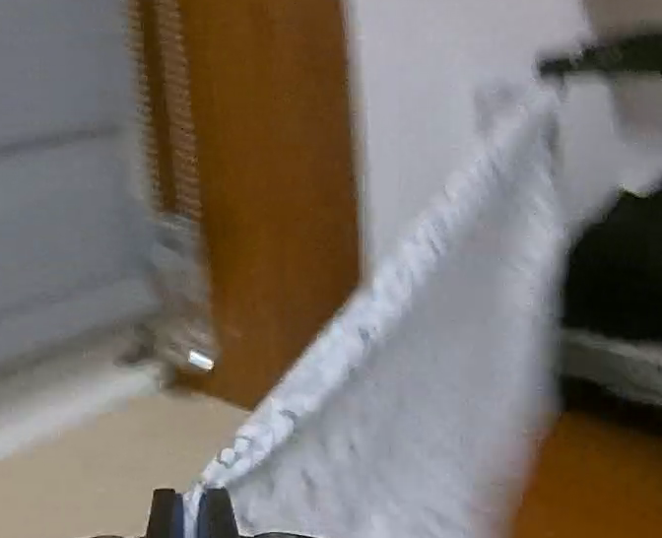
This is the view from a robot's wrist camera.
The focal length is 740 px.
the spot at x=622, y=30 camera depth: 0.792 m.
lens-to-spot at x=156, y=368 distance: 0.429 m.
camera depth of the spot at x=122, y=389: 0.406 m.
lens-to-spot at x=500, y=71 distance: 0.557 m.
depth to the spot at x=85, y=302: 0.383 m.
lens-to-spot at x=298, y=341 distance: 0.402 m.
